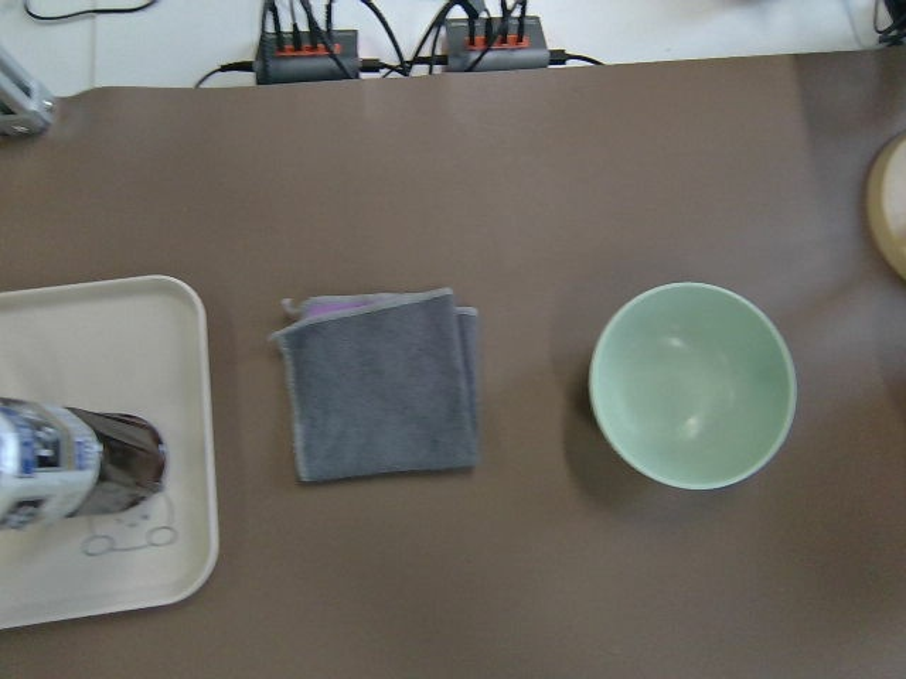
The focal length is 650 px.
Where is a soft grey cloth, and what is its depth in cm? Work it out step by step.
Location: (378, 364)
Edges: (289, 391), (475, 378)
Apparent size = √((475 - 289)² + (391 - 378)²) = 186 px
Physical size ≈ 13.3 cm
Depth = focal length · physical size / apparent size = 650 · 13.3 / 186 = 46.5 cm
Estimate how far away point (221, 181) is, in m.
0.493
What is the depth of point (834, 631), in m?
0.451
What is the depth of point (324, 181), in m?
0.497
